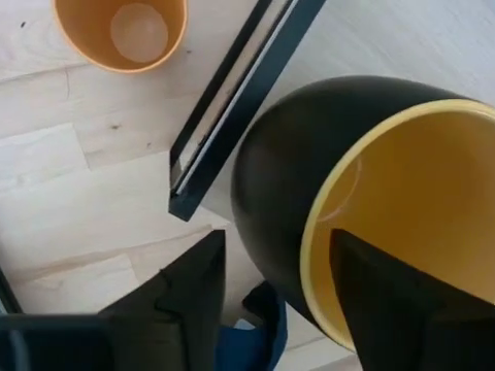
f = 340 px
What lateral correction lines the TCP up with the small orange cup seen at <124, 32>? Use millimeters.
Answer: 120mm to the left
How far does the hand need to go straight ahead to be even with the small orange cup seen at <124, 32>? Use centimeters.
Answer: 22.2cm
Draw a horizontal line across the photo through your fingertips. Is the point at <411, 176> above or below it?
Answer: above
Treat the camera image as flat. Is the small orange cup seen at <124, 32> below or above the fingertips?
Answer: above
